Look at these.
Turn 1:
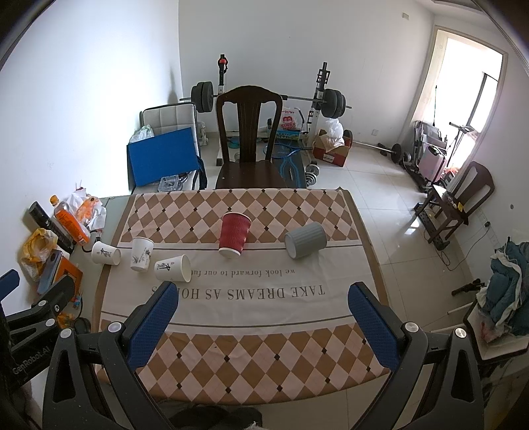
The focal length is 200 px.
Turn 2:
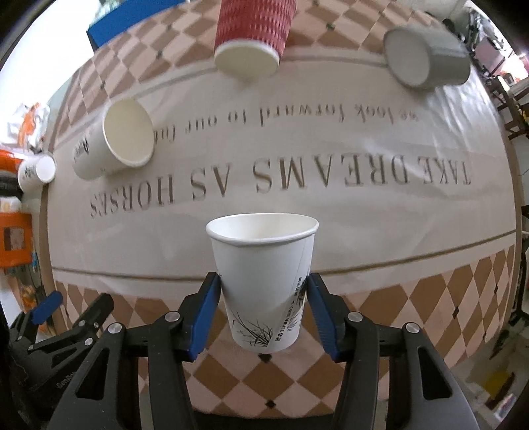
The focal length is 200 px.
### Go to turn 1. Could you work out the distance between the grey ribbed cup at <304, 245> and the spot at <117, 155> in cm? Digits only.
114.6

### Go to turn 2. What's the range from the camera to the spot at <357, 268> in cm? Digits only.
16.8

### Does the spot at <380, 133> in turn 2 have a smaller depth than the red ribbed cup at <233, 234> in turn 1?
Yes.

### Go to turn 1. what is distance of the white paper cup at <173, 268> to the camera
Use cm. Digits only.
48.8

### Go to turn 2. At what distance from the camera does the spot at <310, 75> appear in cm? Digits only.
17.0

